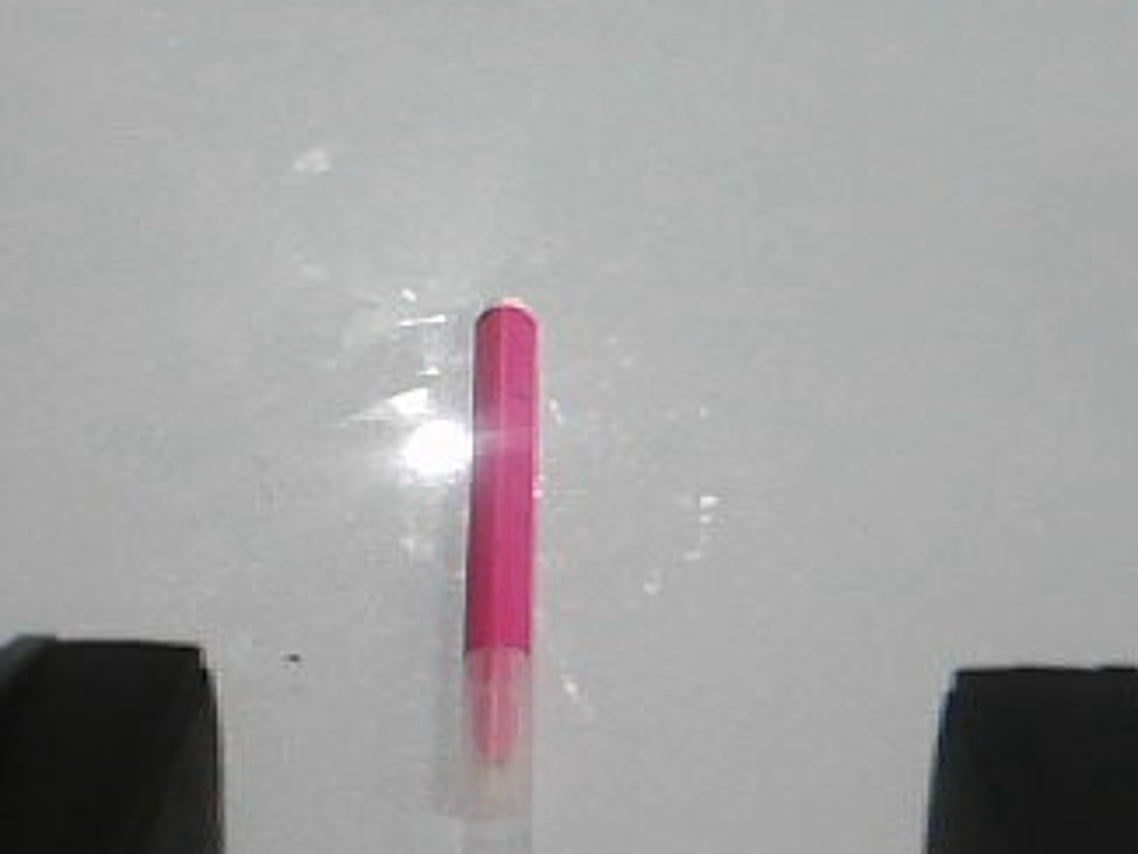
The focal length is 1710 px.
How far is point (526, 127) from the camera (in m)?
0.482
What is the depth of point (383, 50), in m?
0.497
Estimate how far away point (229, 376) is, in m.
0.436
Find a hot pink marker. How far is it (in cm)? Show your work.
Position in the image: (505, 341)
Edge pixels: (494, 813), (508, 302)
Span in the image = √((508 - 494)² + (813 - 302)²) = 511 px
Real span ≈ 12.8 cm
Distance from the camera = focal length × real span / span in the image = 1710 × 12.8 / 511 = 42.8 cm
